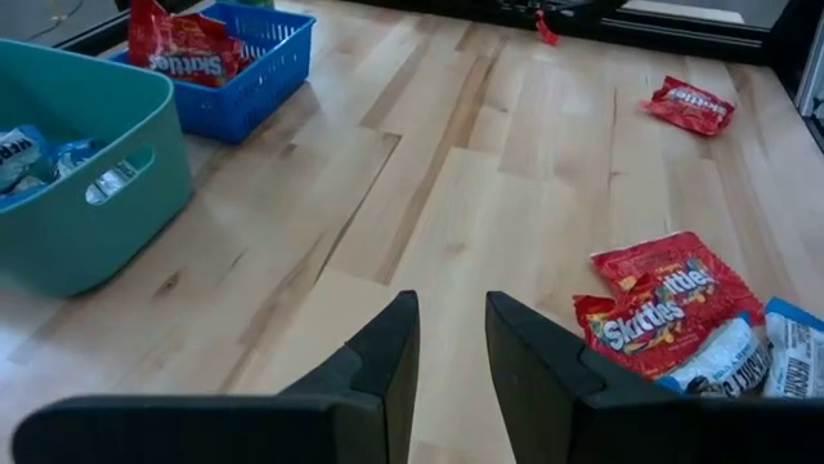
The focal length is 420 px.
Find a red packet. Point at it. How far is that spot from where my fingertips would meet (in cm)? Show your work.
Where the fingertips would meet: at (454, 309), depth ≈ 11.0 cm
Red packet: at (685, 105), depth ≈ 39.7 cm
Ahead = object depth - fingertip depth = 39.7 - 11.0 = 28.7 cm
Right of the fingertips ≈ 25.0 cm
Down from the fingertips ≈ -14.5 cm
Distance = √(ahead² + right² + down²) = √(28.7² + 25.0² + (-14.5)²) = 40.7 cm
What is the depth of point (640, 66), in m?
0.475
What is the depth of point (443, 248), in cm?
28.0
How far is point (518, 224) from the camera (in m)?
0.297
